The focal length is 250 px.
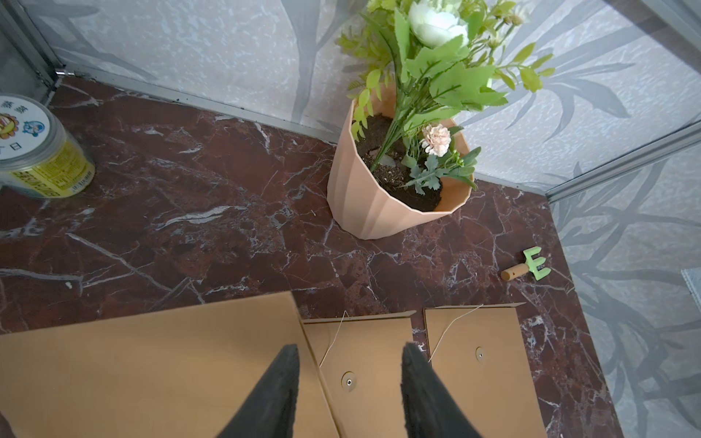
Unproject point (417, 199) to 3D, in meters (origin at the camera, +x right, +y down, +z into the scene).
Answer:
(0.104, -0.027, 0.373)

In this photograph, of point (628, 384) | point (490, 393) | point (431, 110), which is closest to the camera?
point (431, 110)

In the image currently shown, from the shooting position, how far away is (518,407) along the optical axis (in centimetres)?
46.0

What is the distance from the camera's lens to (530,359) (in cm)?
51.4

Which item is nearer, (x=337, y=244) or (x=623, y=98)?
(x=337, y=244)

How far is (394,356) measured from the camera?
0.408m

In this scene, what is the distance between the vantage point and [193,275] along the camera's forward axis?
1.133 ft

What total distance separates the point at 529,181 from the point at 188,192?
2.840ft

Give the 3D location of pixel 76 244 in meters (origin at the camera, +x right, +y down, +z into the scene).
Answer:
(-0.346, 0.031, 0.311)

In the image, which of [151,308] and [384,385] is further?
[384,385]

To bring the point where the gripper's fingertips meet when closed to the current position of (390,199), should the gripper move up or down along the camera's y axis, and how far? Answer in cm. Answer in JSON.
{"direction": "up", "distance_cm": 7.1}

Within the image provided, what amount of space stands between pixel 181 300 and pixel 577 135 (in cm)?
85.2

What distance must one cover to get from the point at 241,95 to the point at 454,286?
1.795ft

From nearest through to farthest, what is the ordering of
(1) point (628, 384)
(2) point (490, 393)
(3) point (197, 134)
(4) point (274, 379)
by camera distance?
(4) point (274, 379), (3) point (197, 134), (2) point (490, 393), (1) point (628, 384)

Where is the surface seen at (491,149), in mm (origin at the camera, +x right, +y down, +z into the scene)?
(359, -160, 617)

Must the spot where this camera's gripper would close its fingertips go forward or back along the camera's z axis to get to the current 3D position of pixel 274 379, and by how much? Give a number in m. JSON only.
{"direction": "back", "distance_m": 0.020}

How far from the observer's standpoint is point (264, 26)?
35.9 cm

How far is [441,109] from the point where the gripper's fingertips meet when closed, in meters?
0.287

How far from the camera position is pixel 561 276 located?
64.7 cm

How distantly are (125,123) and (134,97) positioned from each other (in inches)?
2.03

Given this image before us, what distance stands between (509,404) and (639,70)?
1.996 ft

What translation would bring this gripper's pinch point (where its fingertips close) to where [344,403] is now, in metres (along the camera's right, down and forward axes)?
(-0.007, 0.203, 0.263)

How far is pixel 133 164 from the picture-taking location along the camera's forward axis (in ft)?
1.198

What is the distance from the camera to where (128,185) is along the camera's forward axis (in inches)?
13.93

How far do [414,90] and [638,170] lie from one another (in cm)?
74.4

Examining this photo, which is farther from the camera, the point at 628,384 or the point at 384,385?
the point at 628,384

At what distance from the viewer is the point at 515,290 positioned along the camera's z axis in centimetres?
56.6
